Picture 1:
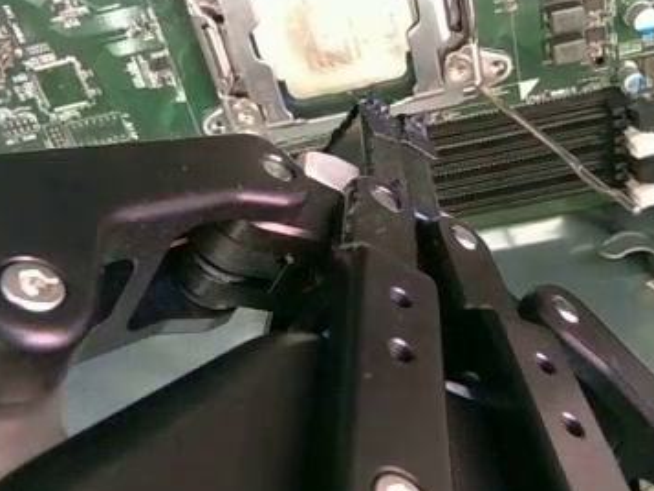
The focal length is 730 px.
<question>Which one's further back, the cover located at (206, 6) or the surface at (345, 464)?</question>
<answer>the cover located at (206, 6)</answer>
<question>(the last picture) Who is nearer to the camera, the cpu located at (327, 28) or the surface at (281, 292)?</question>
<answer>the surface at (281, 292)</answer>
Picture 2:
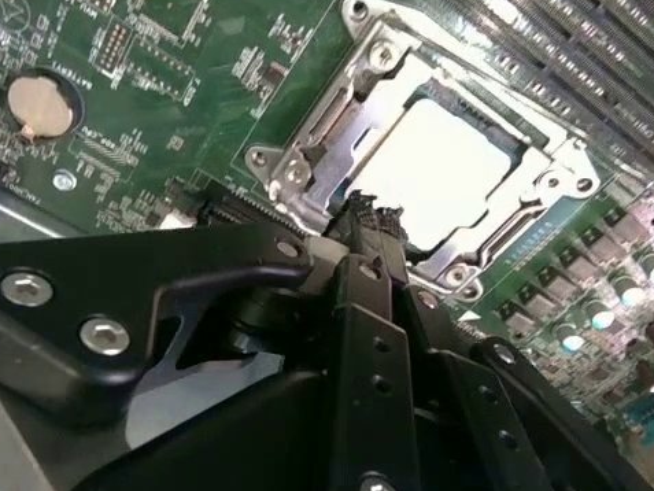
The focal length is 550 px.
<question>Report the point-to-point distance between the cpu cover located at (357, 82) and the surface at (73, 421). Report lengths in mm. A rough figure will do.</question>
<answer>126 mm</answer>
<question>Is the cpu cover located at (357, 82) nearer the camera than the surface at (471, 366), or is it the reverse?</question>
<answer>the surface at (471, 366)</answer>
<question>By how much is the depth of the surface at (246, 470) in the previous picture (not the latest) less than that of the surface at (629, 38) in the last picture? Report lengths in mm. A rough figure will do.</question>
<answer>88 mm</answer>
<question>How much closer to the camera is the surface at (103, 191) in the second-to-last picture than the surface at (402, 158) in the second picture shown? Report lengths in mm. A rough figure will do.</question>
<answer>86 mm</answer>
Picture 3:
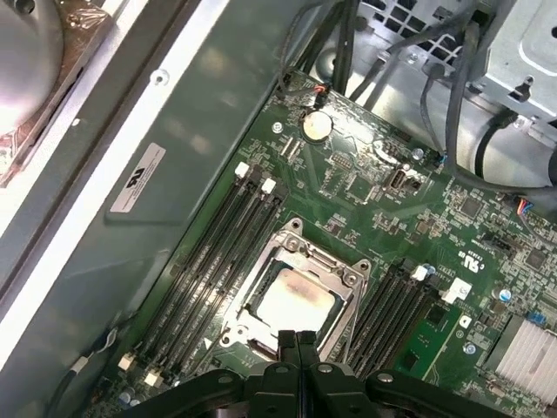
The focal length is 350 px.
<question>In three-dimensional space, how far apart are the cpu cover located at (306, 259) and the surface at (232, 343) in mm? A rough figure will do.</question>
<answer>78 mm</answer>
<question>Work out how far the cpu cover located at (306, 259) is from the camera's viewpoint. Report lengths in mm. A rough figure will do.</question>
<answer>234 mm</answer>
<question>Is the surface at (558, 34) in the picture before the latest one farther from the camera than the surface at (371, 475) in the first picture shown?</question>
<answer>yes</answer>
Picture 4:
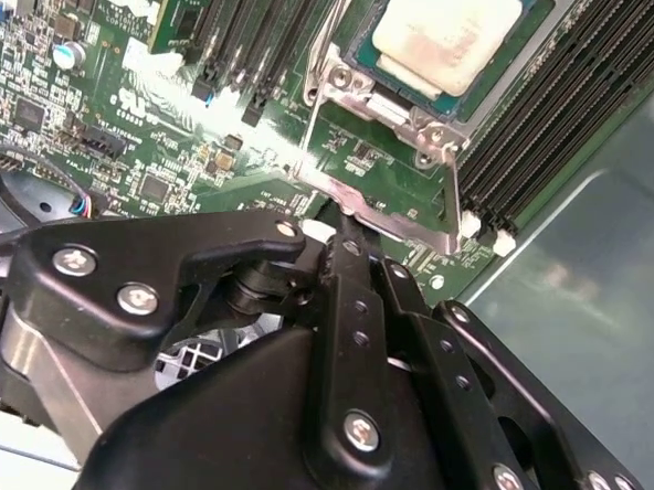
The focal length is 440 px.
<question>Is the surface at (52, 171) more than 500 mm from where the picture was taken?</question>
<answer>no</answer>
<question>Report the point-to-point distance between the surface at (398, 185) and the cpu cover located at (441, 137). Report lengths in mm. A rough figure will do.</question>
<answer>29 mm</answer>
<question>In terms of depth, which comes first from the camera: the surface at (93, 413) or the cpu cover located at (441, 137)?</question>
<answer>the surface at (93, 413)</answer>
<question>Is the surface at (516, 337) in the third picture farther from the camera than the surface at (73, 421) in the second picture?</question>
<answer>yes</answer>
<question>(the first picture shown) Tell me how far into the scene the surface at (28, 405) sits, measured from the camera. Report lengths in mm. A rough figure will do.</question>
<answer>71 mm</answer>
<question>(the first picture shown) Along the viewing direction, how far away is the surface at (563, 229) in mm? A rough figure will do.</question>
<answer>261 mm</answer>
